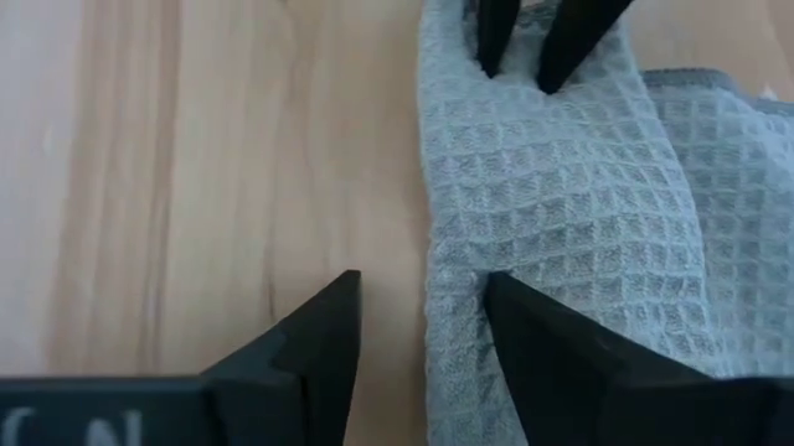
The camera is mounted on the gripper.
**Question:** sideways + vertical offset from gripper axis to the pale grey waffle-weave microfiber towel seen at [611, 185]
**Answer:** right 48 millimetres; up 28 millimetres

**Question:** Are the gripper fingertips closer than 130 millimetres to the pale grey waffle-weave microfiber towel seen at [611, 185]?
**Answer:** yes

